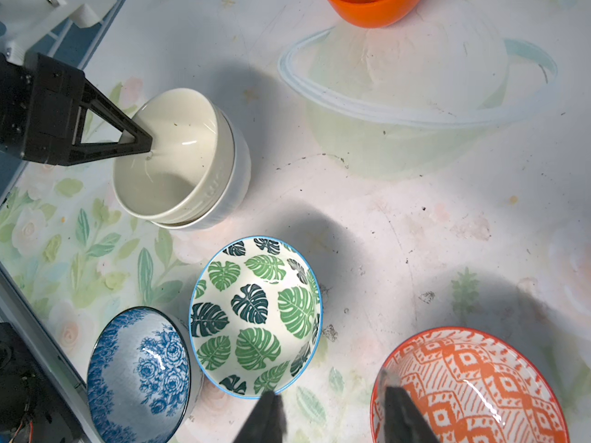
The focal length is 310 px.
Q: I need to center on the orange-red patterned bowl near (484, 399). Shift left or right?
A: I'd say right.
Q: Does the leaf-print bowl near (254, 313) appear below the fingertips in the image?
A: No.
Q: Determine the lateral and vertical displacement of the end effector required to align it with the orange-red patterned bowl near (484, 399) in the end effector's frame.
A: You'd move 4.8 inches right and 5.1 inches down.
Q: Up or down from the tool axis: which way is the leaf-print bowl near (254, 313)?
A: The gripper should go down.
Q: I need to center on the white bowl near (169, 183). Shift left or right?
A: I'd say left.
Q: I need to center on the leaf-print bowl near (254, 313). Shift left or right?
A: I'd say left.
